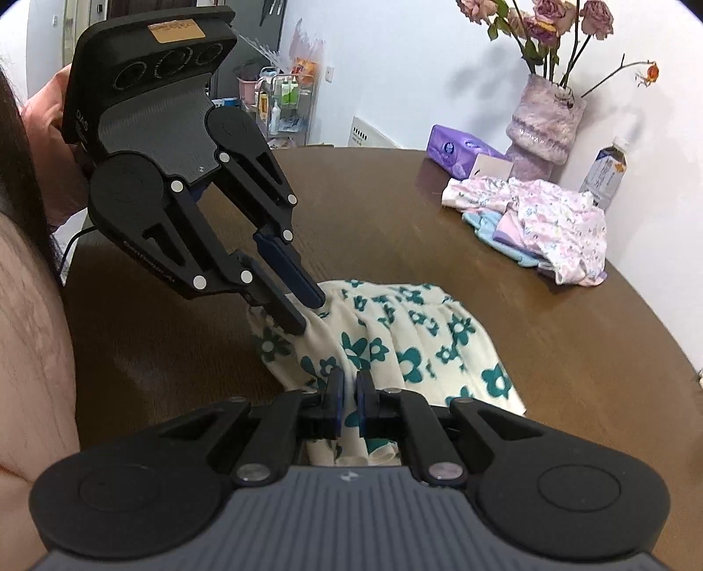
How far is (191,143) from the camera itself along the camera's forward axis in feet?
0.521

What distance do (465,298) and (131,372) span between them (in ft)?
1.004

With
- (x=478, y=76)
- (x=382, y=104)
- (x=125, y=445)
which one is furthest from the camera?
(x=382, y=104)

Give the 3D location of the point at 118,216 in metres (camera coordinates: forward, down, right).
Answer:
(0.123, -0.037, -0.109)

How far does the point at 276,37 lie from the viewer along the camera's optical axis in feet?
6.672

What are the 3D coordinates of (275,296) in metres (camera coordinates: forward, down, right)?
(0.181, 0.000, -0.042)

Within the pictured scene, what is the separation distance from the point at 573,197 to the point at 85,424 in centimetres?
65.3

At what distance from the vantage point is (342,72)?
4.307ft

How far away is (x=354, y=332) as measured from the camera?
19.3 centimetres

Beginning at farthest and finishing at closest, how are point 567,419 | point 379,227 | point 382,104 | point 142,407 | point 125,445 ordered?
point 382,104, point 379,227, point 567,419, point 142,407, point 125,445

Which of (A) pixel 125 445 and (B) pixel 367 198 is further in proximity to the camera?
(B) pixel 367 198

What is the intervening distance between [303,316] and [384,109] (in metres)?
1.162

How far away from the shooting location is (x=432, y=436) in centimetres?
7.1

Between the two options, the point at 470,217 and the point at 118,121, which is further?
the point at 470,217

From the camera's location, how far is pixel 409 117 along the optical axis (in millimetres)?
974

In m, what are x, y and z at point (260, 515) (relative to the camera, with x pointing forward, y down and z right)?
(0.042, 0.035, -0.014)

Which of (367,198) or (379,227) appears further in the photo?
(367,198)

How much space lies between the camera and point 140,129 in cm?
13.3

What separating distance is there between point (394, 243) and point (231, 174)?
220 millimetres

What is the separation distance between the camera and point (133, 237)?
12.7 cm

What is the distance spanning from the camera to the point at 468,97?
0.729 metres

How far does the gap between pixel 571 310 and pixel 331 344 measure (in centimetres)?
33.2

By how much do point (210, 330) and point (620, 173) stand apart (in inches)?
25.09
